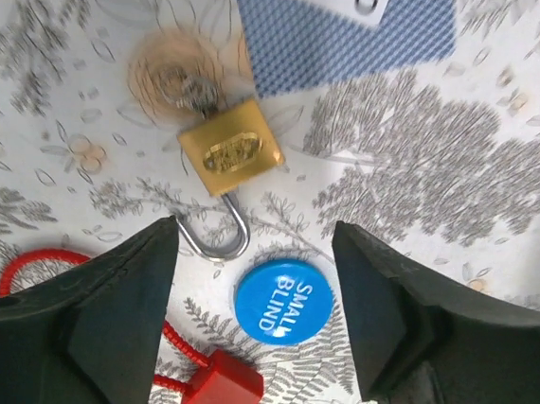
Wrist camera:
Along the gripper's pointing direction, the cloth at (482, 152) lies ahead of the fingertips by 5.2 centimeters.
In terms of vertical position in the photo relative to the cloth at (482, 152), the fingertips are further down.
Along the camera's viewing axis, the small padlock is 17.2 centimeters out.
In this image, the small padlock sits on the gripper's left.
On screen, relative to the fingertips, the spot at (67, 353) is lower.
